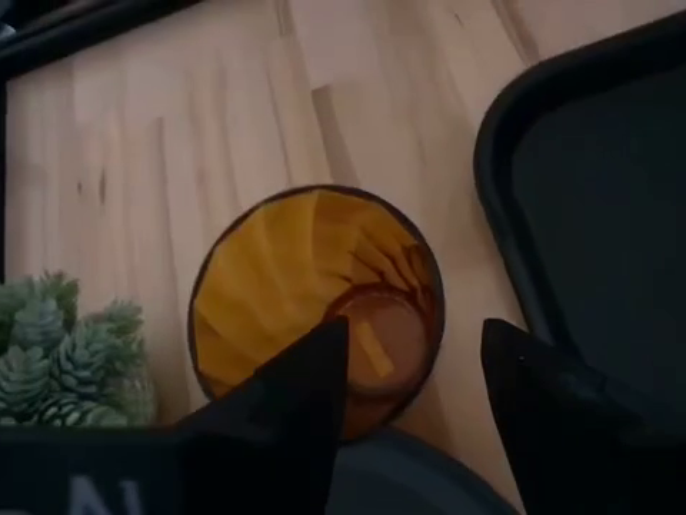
Is the gap between the camera and the spot at pixel (566, 245) smaller than 40 cm?
Yes
The spot at pixel (619, 249) and the spot at pixel (307, 155): how much farther off is the second one?
7.0 cm
What's the 3D distance the spot at pixel (130, 263) to the spot at pixel (472, 477)?
24.3 cm
I need to know: is the spot at pixel (130, 263) nearer the camera than the spot at pixel (472, 477) is?
No
Could you figure out which of the spot at pixel (436, 73) and the spot at pixel (533, 308) is farther away?
The spot at pixel (436, 73)
What is the direct line distance between the spot at pixel (533, 308) and the spot at pixel (619, 249)?
5.9 cm
